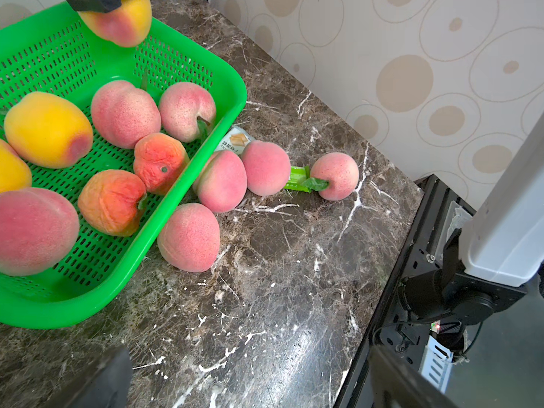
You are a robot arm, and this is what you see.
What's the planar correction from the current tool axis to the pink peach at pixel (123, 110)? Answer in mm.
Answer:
left by 153 mm / up by 58 mm
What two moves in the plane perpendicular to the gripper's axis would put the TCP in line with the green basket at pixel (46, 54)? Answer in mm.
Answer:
left by 257 mm / up by 116 mm
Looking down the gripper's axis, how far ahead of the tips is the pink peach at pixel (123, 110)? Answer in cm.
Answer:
approx. 26.6 cm
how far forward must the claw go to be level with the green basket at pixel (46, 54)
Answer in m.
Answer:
approx. 0.309 m
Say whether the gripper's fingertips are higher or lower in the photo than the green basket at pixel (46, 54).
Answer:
lower
